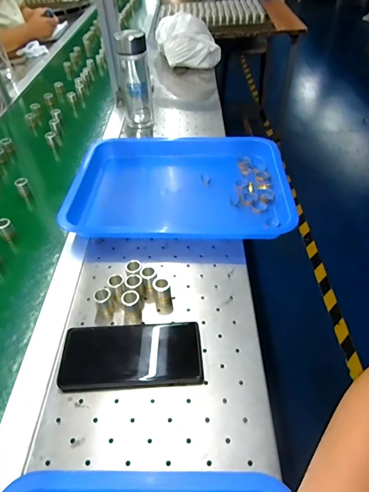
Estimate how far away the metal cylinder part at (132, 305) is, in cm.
45.2
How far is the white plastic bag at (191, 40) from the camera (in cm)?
115.5
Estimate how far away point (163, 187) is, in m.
0.63
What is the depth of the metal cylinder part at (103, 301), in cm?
46.1
